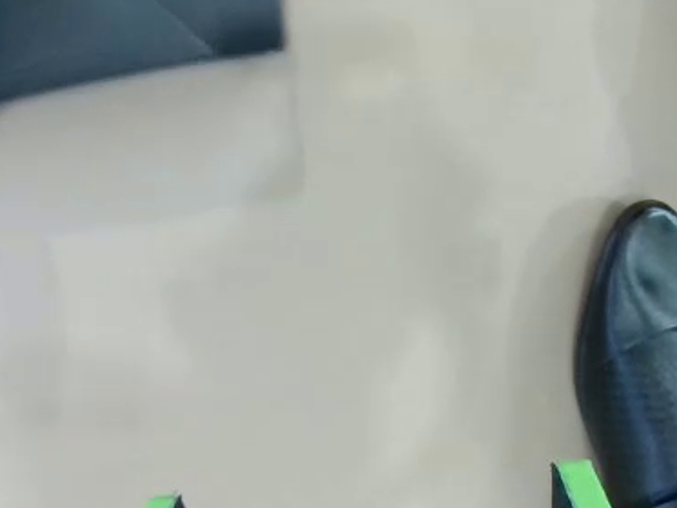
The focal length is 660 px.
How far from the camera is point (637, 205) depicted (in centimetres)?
31.2

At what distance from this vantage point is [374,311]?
329 mm

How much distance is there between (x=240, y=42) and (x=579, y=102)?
0.577 ft

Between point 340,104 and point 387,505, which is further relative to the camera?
point 387,505

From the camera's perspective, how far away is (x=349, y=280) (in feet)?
1.067

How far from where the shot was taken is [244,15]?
23.9 cm

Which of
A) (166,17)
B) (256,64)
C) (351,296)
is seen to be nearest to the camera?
(166,17)

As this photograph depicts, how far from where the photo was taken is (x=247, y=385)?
33.2 cm

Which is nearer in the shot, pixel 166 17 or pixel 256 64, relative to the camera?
pixel 166 17

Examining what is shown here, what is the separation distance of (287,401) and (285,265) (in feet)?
0.235

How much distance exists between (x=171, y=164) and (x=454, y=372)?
17.9cm

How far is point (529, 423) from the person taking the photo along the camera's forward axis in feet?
1.138

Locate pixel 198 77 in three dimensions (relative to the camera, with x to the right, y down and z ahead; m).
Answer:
(-0.066, -0.085, 0.302)

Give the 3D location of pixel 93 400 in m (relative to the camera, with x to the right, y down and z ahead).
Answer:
(-0.130, 0.075, 0.327)

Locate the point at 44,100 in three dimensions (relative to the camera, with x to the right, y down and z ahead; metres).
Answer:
(-0.145, -0.077, 0.298)

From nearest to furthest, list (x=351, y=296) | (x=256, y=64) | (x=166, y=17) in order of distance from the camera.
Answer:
1. (x=166, y=17)
2. (x=256, y=64)
3. (x=351, y=296)

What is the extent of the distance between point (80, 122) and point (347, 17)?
0.452 ft

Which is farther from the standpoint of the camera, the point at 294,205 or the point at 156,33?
the point at 294,205

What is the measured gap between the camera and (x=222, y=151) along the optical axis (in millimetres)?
310

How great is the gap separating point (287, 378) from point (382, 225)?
9.1cm

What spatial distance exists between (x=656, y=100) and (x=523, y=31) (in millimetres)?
82

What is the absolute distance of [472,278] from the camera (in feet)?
1.081

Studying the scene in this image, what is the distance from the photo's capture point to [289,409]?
336mm
